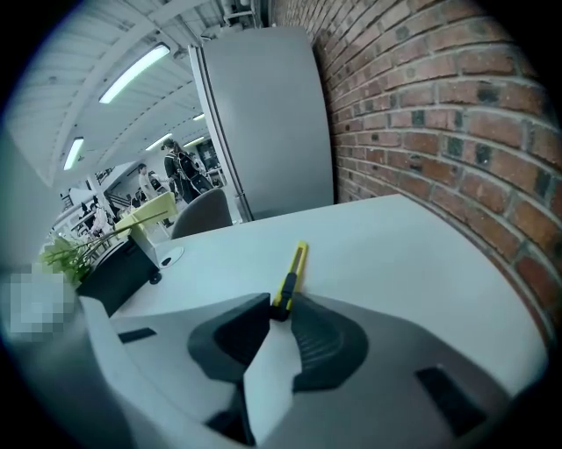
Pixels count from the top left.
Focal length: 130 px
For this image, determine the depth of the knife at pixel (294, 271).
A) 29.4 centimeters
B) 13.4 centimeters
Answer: B
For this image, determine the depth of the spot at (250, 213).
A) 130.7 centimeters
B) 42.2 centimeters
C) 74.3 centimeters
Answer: C
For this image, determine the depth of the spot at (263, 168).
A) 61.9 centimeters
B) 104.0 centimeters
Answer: A
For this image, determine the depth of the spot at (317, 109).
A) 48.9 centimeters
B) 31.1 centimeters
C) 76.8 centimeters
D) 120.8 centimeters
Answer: A
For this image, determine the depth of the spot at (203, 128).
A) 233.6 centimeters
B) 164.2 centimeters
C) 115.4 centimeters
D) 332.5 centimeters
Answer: D
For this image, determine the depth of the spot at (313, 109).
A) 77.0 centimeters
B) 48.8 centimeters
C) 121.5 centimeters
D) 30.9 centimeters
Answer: B
